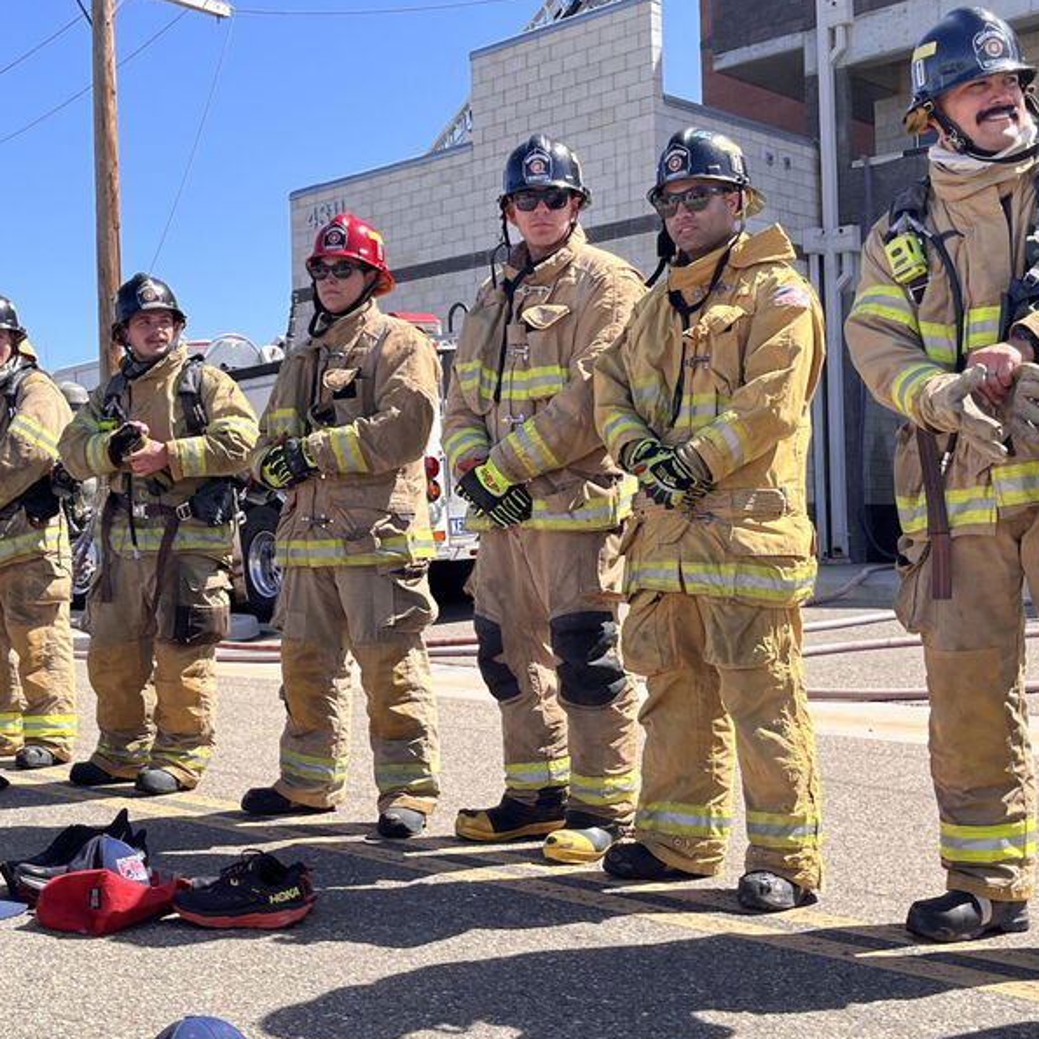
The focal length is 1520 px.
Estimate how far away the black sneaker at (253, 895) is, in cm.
435.9
